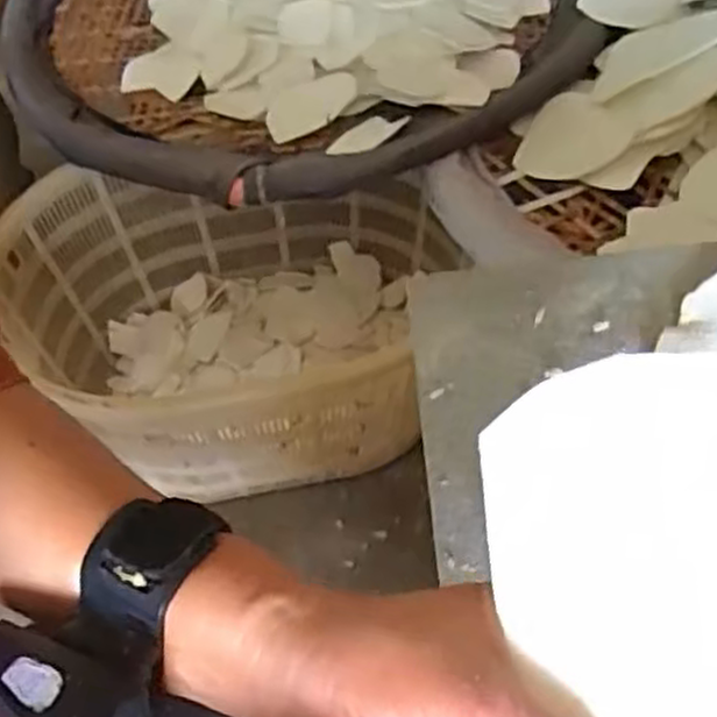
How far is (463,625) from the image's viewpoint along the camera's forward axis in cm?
26.9

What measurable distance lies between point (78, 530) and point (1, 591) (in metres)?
0.041

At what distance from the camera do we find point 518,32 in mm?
1216

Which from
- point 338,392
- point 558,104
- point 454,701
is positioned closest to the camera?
point 454,701

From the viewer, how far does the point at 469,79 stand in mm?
1099

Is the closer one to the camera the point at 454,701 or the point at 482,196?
the point at 454,701

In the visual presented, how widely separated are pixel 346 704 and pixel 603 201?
32.52 inches

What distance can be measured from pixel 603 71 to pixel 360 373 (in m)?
0.509

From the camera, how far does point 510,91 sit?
1079mm

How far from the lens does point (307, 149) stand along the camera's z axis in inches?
43.03

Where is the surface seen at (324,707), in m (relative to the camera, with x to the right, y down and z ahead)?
(-0.010, 0.105, 0.261)

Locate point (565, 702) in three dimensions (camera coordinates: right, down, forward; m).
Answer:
(0.062, 0.103, 0.261)

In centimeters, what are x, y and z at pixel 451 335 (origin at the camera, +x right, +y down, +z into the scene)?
(5.3, -1.2, 51.0)

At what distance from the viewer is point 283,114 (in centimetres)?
112.3

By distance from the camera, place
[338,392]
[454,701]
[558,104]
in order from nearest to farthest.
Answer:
[454,701]
[338,392]
[558,104]

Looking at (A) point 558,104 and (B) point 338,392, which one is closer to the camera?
(B) point 338,392

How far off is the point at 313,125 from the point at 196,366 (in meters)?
0.361

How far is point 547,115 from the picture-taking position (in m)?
1.066

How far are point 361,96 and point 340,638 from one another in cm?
94.0

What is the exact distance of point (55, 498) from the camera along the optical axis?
30.7 centimetres

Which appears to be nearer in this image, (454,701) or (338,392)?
(454,701)

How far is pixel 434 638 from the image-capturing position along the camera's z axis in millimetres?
263

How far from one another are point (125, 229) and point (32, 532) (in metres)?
0.979
